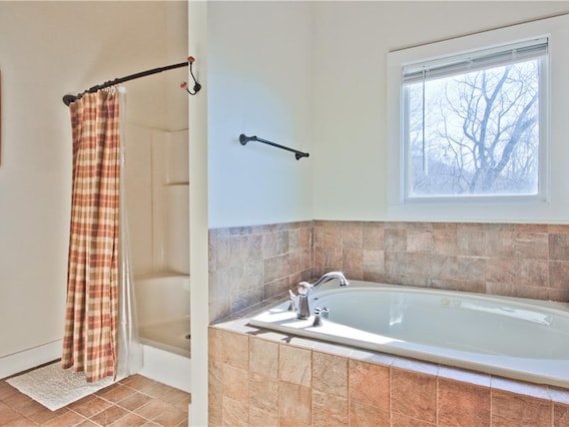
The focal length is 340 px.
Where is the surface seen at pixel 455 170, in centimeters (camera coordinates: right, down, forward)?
(109, -27, 218)

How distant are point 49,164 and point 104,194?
2.59 ft

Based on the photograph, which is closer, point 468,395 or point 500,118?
point 468,395

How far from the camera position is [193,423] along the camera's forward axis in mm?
1676

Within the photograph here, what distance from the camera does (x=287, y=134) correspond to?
7.46ft

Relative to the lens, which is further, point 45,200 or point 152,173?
point 152,173

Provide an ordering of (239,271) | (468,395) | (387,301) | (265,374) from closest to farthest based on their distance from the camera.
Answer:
(468,395) → (265,374) → (239,271) → (387,301)

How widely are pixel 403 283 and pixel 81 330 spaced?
80.3 inches

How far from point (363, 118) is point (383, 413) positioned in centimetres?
185

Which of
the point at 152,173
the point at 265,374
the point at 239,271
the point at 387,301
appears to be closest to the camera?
the point at 265,374

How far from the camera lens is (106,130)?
2013mm

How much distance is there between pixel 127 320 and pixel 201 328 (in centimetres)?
70

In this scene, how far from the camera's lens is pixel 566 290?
73.9 inches

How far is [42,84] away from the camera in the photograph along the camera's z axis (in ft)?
7.76

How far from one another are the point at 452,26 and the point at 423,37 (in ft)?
0.57

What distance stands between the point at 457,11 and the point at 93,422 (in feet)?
10.2

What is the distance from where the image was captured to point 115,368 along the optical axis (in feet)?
6.53

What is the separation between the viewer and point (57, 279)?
249 cm

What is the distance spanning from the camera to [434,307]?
6.80ft

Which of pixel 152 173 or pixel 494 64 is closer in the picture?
pixel 494 64

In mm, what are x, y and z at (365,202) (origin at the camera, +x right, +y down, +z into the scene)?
(574, -75, 2429)

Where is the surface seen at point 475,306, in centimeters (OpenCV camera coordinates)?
(110, 54, 197)

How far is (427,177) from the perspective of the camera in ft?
7.42
